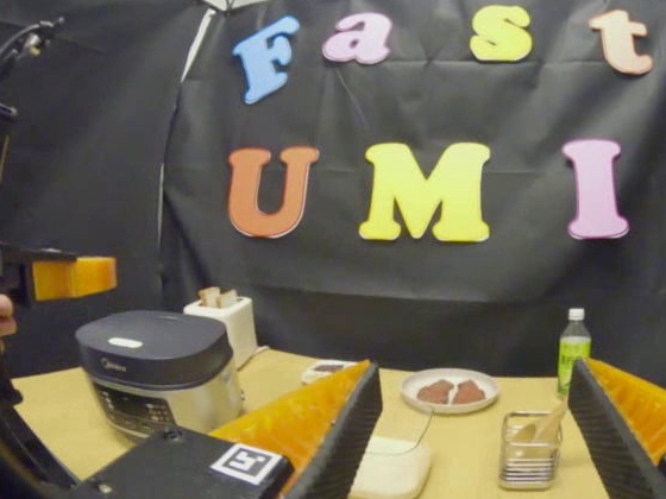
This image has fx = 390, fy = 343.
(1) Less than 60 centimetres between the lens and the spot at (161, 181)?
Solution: No
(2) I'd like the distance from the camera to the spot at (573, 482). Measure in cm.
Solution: I'd estimate 34.2 centimetres.
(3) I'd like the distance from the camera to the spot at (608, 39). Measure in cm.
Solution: Roughly 77.6 centimetres.
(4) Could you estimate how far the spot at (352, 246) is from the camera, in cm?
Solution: 107.3 centimetres from the camera.
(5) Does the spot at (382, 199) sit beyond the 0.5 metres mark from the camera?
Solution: Yes
